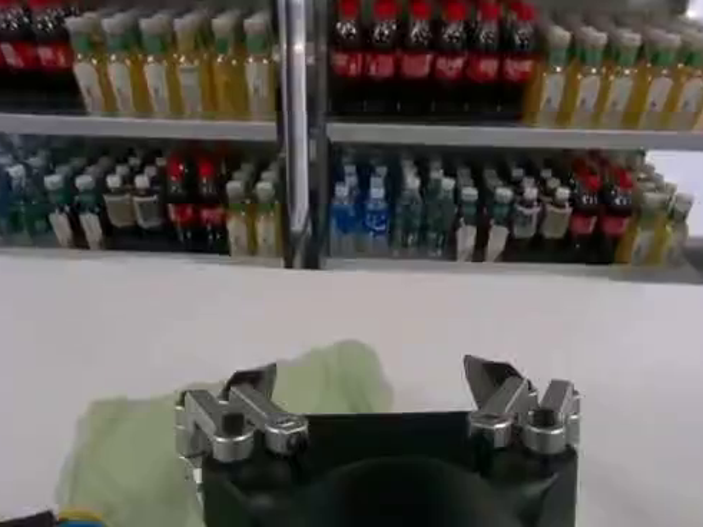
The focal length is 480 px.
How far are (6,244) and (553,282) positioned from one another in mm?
1315

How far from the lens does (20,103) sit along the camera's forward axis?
41.81 inches

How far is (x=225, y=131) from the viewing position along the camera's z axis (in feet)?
3.423

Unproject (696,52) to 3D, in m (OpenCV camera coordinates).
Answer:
(0.710, -0.433, 0.957)

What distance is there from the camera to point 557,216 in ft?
3.639

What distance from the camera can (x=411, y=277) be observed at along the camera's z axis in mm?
396

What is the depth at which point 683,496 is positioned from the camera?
231 millimetres

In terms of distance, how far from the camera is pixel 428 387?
0.292 m

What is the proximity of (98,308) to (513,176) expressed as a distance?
105.5 centimetres

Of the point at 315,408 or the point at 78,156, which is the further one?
the point at 78,156

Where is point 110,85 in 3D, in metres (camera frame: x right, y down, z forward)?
(-0.521, -0.386, 1.040)

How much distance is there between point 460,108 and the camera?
3.447 ft

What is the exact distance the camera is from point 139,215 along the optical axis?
1158 mm

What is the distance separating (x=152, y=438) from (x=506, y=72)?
0.992 m

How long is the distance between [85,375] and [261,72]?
33.79 inches

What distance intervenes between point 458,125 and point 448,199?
0.172m

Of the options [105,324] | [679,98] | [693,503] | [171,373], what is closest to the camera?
[693,503]

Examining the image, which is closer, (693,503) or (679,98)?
(693,503)

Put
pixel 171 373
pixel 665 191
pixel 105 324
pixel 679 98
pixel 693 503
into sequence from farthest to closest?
pixel 665 191, pixel 679 98, pixel 105 324, pixel 171 373, pixel 693 503

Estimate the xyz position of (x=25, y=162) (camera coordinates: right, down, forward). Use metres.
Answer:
(-0.800, -0.247, 1.176)

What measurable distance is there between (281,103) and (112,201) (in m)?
0.499

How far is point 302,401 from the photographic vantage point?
28.1 centimetres

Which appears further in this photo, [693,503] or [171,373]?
[171,373]
